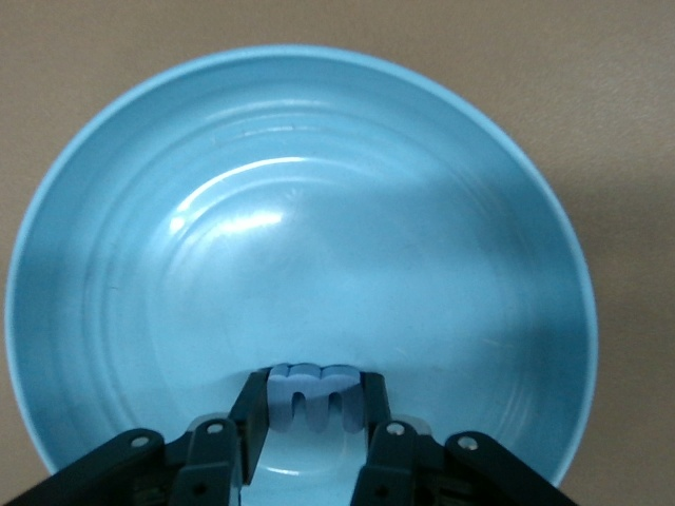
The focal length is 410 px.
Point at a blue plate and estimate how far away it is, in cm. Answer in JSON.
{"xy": [280, 205], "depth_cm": 15.1}
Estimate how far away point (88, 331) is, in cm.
15.8
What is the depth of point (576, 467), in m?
0.162
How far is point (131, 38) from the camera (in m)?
0.151
